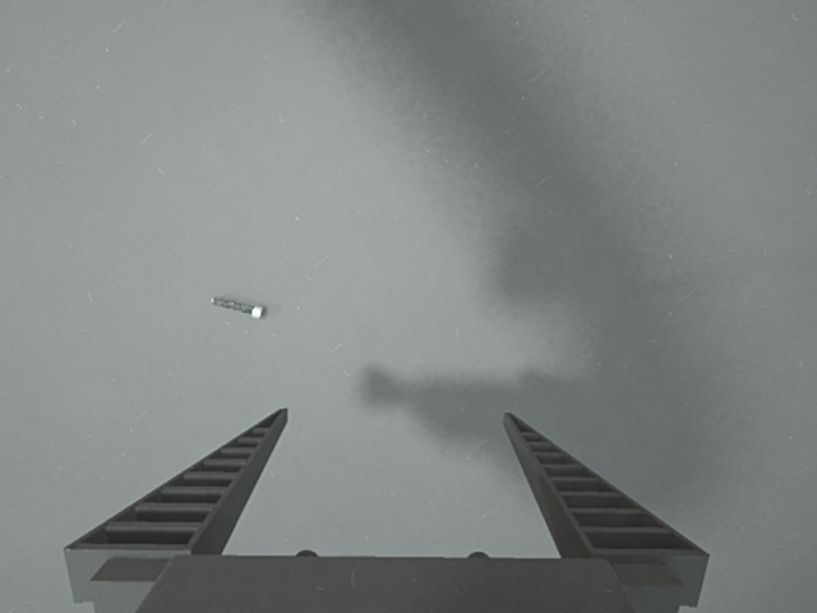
If we only count the gripper's forward direction, how far is the spot at pixel (361, 61) from the fingertips? Answer in a sentence.
Depth-wise, along the approach, the spot at pixel (361, 61) lies in front of the fingers by 0.098 m.
If we only count the gripper's forward direction, how far is the bolt from the fingertips? Answer in a sentence.
Depth-wise, along the approach, the bolt lies in front of the fingers by 0.093 m.
If we only count the gripper's forward direction, how far is the spot at pixel (224, 188) from the fingertips? Answer in a sentence.
Depth-wise, along the approach, the spot at pixel (224, 188) lies in front of the fingers by 0.099 m.
If we only count the gripper's forward direction, how far is the spot at pixel (803, 354) from the fingertips? Answer in a sentence.
Depth-wise, along the approach, the spot at pixel (803, 354) lies in front of the fingers by 0.096 m.
how much do i slide the jaws over and up or down so they're lined up on the bolt
Answer in a sentence.
To face the bolt head-on, the hand should translate 0.097 m left and 0.023 m up.
Vertically, in the tool's frame, how far is it from the tool tip's line to the spot at pixel (224, 188)? Answer in a sentence.
To bring the jaws onto the spot at pixel (224, 188) vertically in the wrist view, the gripper should travel 0.093 m up.
By how much, and which way, is the spot at pixel (361, 61) off to the side of the gripper? Answer in a sentence.
The horizontal offset in the image from the tool tip to the spot at pixel (361, 61) is 0.019 m left.
